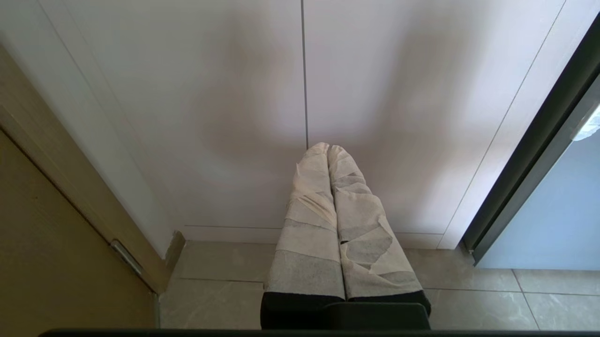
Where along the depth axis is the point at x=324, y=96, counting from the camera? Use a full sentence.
From the viewpoint of this photo, the point at x=324, y=96 is 68.5 cm away.
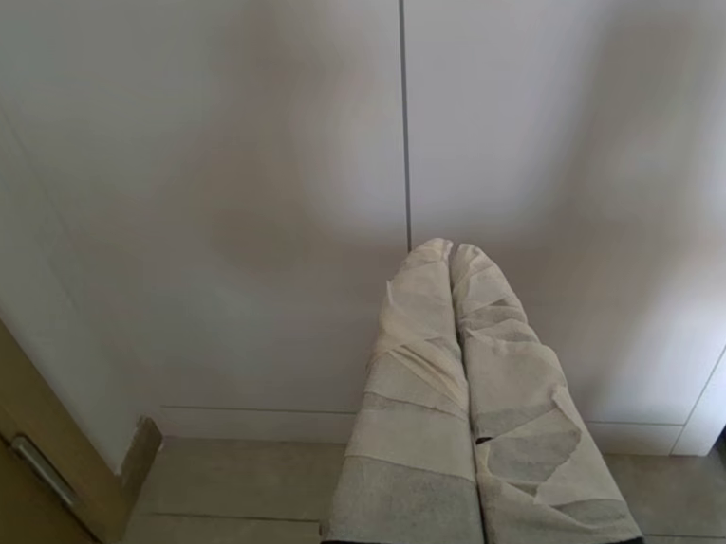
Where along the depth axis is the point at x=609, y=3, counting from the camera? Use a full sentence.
From the viewpoint of this photo, the point at x=609, y=3 is 56.6 cm away.
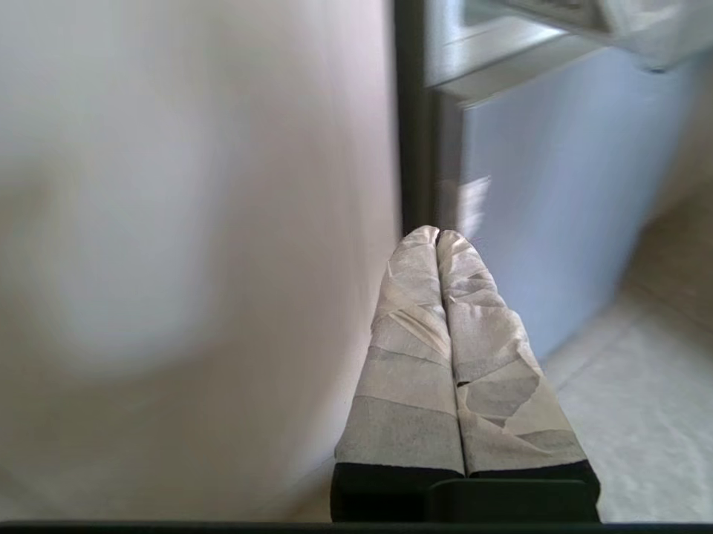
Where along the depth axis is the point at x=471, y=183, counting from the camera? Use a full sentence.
From the viewpoint of this photo, the point at x=471, y=183 is 56.0 cm away.
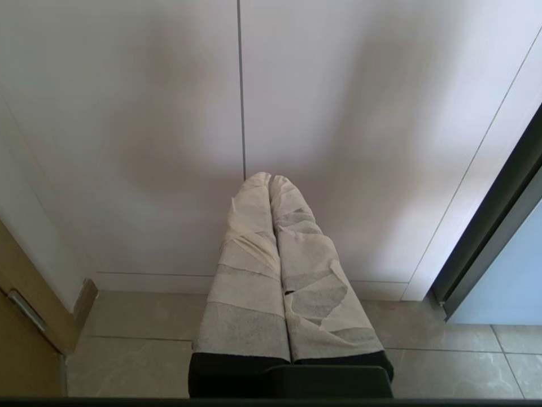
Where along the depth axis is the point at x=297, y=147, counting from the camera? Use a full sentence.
From the viewpoint of this photo, the point at x=297, y=147 is 74.2 cm away.
